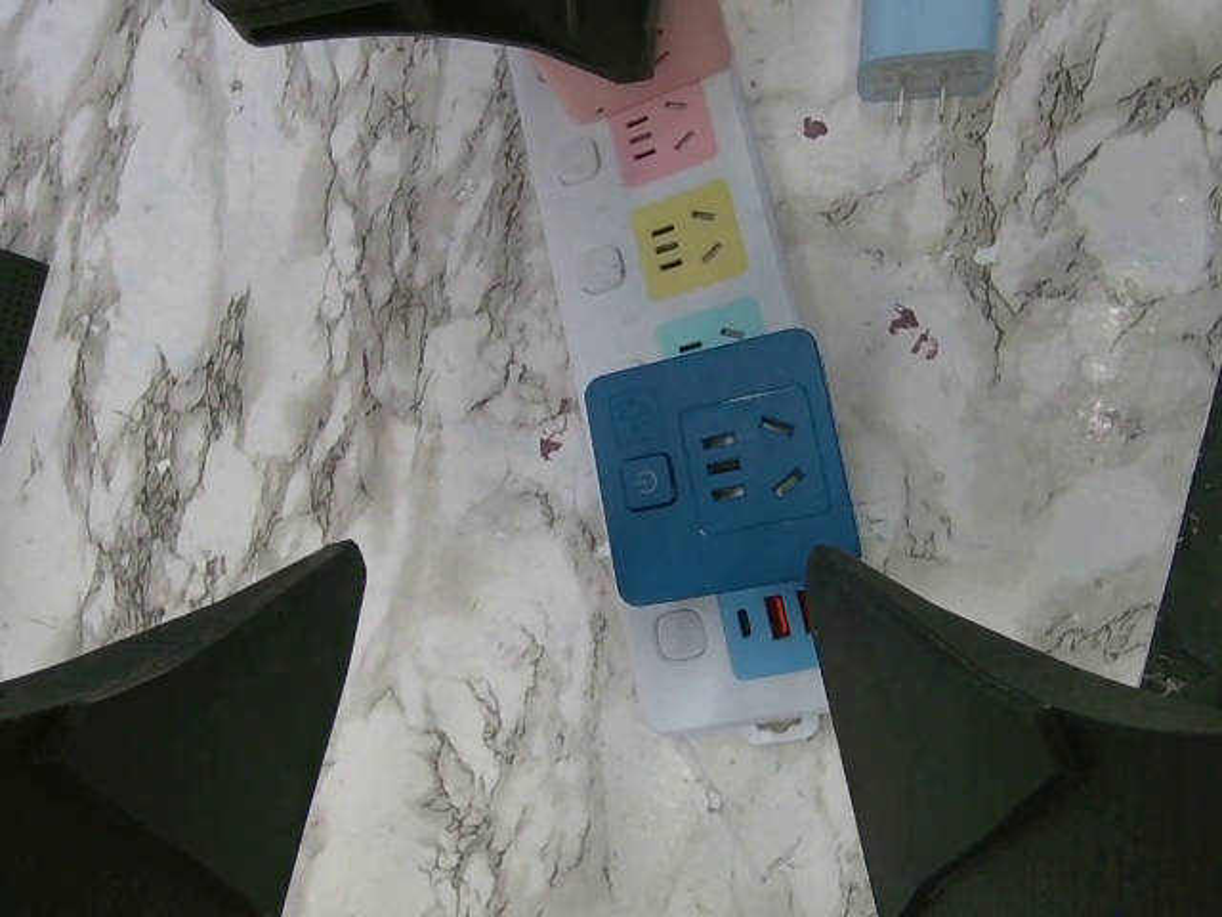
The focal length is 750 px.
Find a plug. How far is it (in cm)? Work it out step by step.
Position in the image: (927, 48)
Opposite edges: (860, 62), (993, 62)
Apparent span = 993 - 860 = 133 px
Physical span: about 4.1 cm
Depth = focal length * physical span / apparent span = 750 * 4.1 / 133 = 23.1 cm
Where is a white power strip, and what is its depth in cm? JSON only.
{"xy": [690, 692], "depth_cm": 23.4}
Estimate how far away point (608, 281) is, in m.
0.258
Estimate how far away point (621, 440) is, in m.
0.188
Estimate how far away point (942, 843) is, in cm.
8.8
